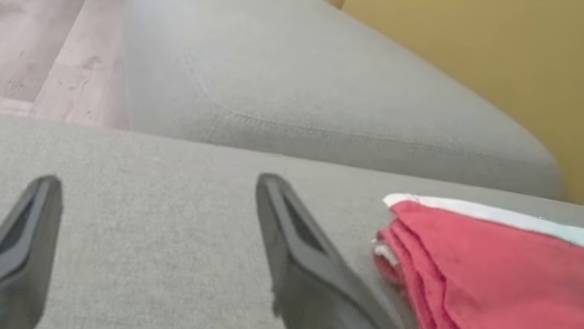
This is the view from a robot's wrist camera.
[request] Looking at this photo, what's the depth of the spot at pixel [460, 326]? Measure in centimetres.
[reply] Approximately 22.5 cm.
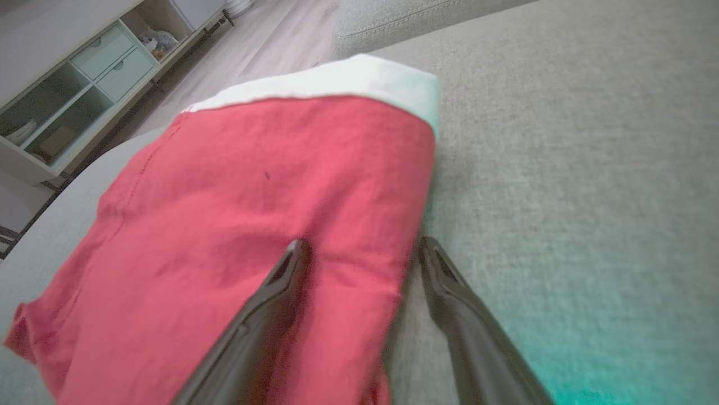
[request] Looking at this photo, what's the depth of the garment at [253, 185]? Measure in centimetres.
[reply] Approximately 11.0 cm.
